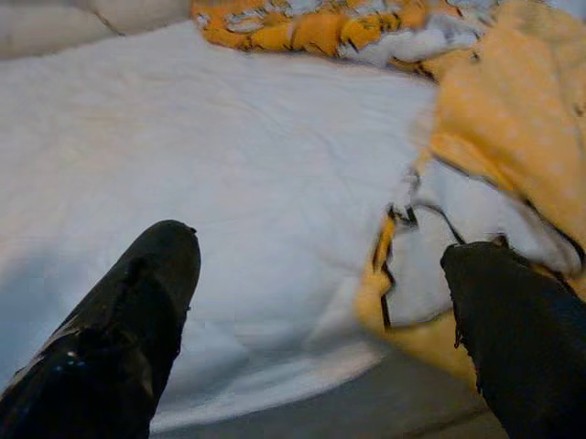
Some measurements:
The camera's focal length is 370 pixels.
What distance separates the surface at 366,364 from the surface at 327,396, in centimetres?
5.8 cm.

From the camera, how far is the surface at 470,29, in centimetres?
60.2 cm.

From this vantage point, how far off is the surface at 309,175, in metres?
0.457 m.

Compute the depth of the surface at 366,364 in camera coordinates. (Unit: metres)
0.365 m.

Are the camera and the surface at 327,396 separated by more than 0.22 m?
Yes.

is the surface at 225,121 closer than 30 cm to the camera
No.

